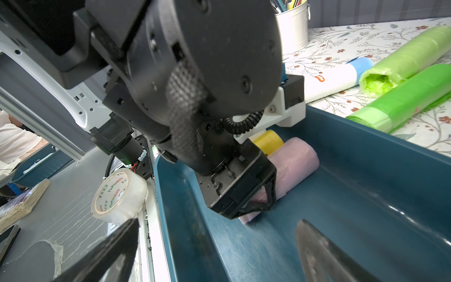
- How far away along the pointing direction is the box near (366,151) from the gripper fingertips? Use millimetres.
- Still 91 millimetres.
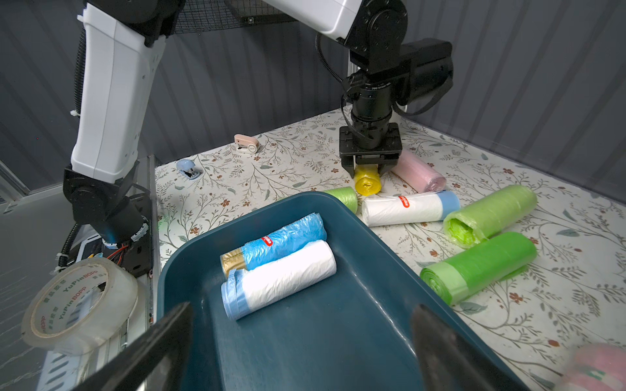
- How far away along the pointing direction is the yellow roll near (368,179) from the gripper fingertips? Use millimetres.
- Still 317 millimetres.
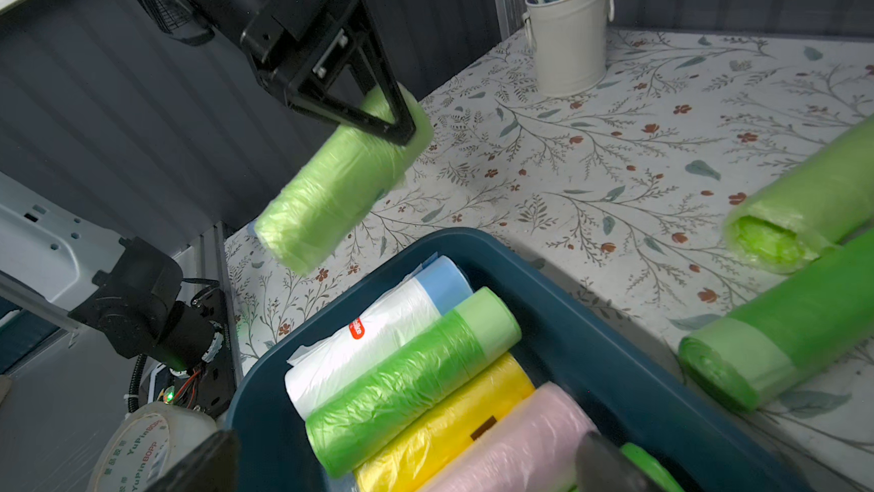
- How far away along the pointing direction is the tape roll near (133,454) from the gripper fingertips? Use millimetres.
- Still 145 millimetres.
